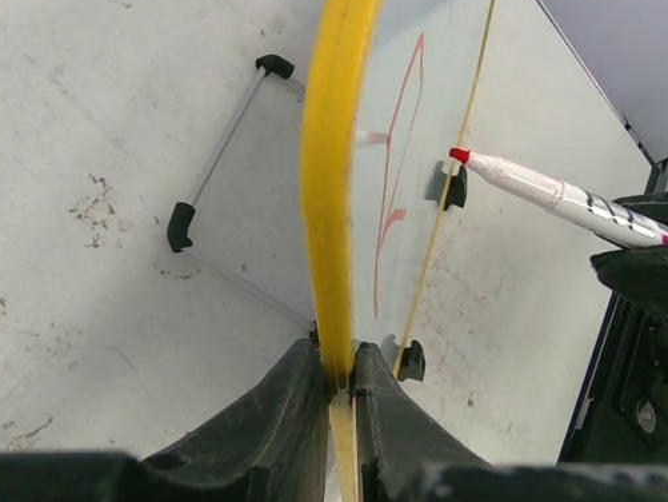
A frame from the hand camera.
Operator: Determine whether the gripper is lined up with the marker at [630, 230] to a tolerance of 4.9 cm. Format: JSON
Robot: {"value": false}
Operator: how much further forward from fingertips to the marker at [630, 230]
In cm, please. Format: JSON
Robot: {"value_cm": 3.7}
